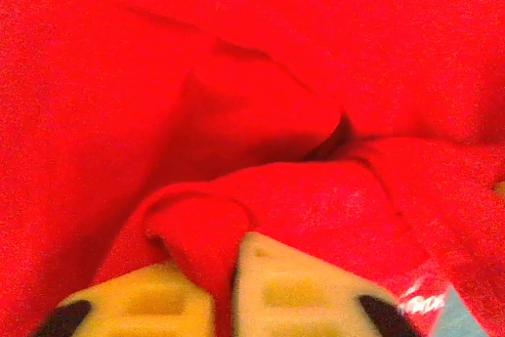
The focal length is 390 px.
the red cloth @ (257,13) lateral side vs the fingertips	right
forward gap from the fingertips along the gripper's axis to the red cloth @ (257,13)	5.3 cm
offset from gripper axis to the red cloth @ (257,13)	right: 1.0 cm; up: 4.7 cm
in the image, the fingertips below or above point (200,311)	above
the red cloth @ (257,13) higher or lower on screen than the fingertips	higher
